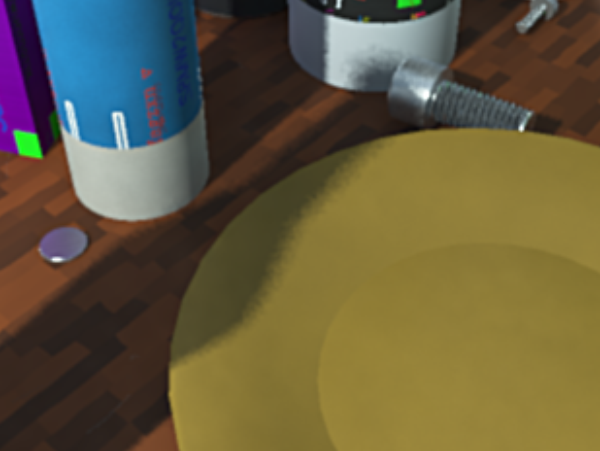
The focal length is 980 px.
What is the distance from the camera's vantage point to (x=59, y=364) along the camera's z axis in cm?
36.8

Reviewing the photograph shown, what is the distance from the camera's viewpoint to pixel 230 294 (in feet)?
1.199

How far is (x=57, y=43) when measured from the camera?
36.4 cm

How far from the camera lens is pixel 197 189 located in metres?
0.429

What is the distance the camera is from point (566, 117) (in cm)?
46.7
